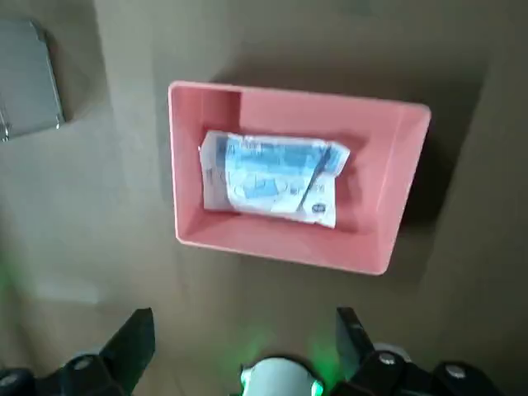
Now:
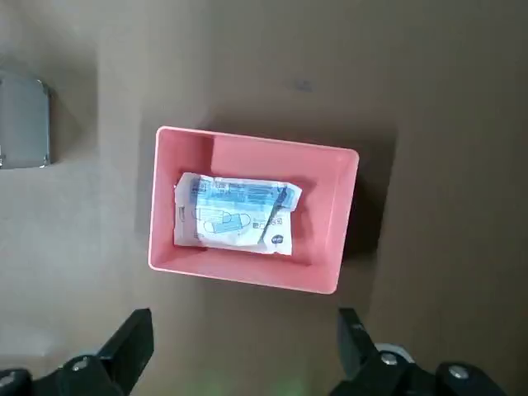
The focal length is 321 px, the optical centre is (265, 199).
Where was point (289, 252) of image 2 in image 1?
[332, 224]
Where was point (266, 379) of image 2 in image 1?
[305, 338]
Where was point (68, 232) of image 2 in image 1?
[95, 194]
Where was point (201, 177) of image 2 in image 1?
[229, 137]
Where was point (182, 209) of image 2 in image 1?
[210, 171]
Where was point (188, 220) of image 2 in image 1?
[217, 184]
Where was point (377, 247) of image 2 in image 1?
[439, 215]
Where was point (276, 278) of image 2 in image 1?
[317, 254]
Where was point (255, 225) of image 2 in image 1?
[292, 192]
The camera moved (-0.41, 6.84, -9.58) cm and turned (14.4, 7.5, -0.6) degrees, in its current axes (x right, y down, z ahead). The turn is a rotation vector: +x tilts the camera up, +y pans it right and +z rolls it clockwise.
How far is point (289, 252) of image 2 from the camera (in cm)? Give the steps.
Match in image 1: (332, 224)
Lens distortion: small
With the camera's turn undone = (332, 224) rotated by (-14.4, -7.5, 0.6) degrees = (291, 308)
Disparity in y = 308 − 252 = 56 px
Pixels from centre = 308 − 199 = 109 px
Depth = (focal length × move down − pixels from centre × move ahead) / disparity = (321 × 6.84 − 109 × (-9.58)) / 56 = (2195.64 − (-1044.22)) / 56 = 3239.86 / 56 = 57.9 cm
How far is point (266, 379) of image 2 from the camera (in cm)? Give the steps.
Match in image 1: (305, 338)
Lens distortion: small
With the camera's turn undone = (305, 338) rotated by (-14.4, -7.5, 0.6) degrees = (263, 447)
Disparity in y = 447 − 379 = 68 px
Pixels from centre = 447 − 199 = 248 px
Depth = (focal length × move down − pixels from centre × move ahead) / disparity = (321 × 6.84 − 248 × (-9.58)) / 68 = (2195.64 − (-2375.84)) / 68 = 4571.48 / 68 = 67.2 cm
